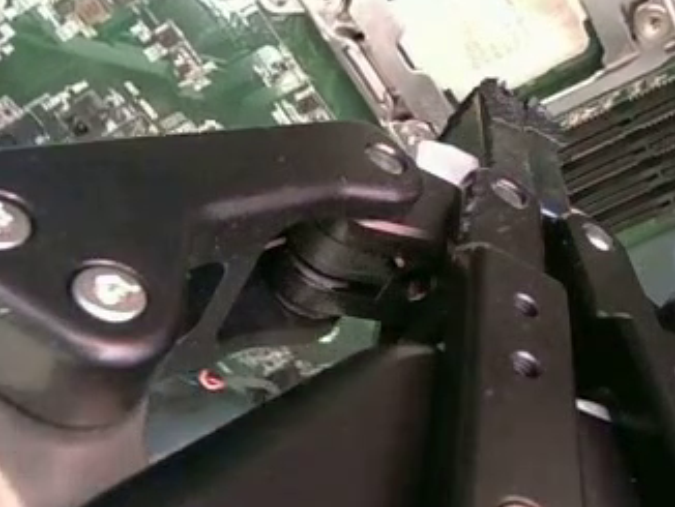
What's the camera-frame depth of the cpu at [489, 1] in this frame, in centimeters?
19.7 centimeters.
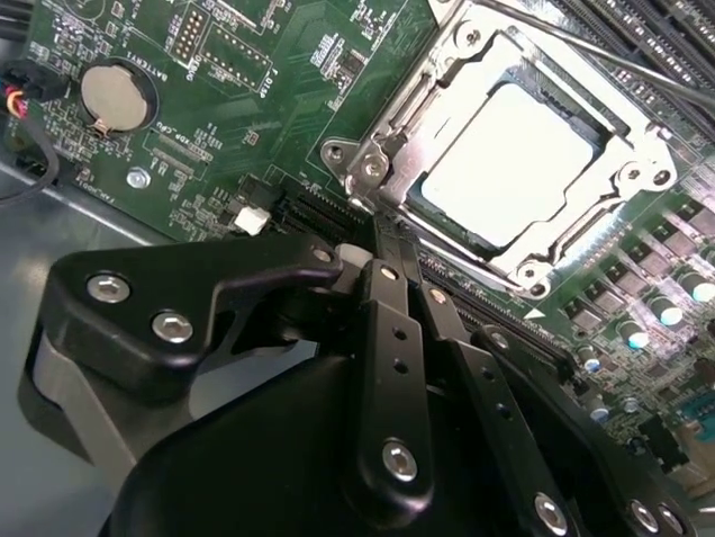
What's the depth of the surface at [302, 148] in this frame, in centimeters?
14.7 centimeters.
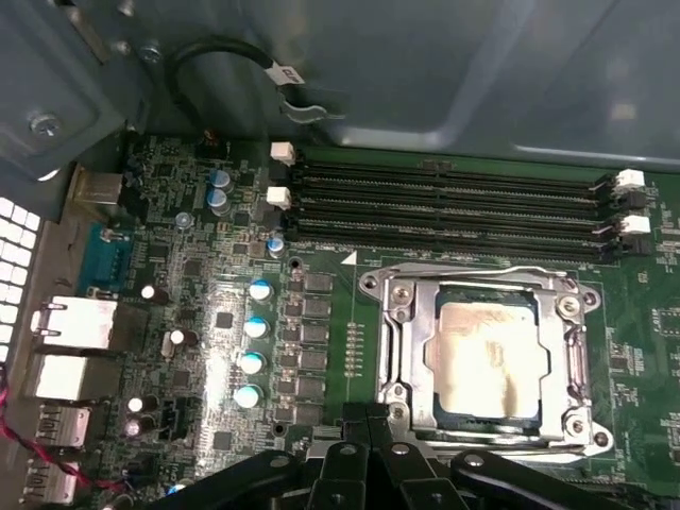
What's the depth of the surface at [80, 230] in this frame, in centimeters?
16.1 centimeters.
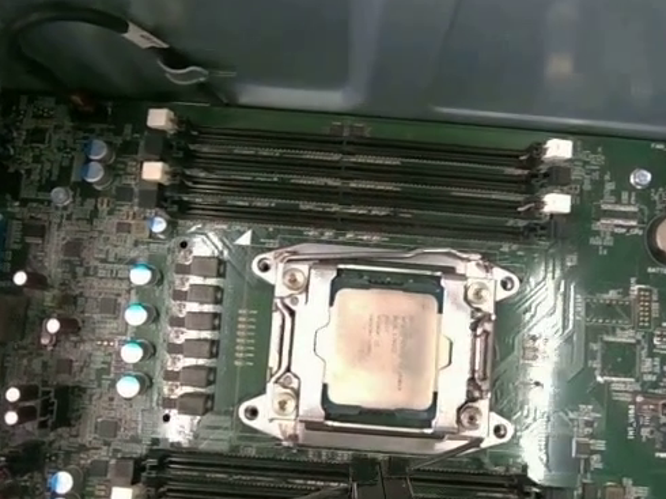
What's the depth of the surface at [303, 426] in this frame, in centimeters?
19.8 centimeters.
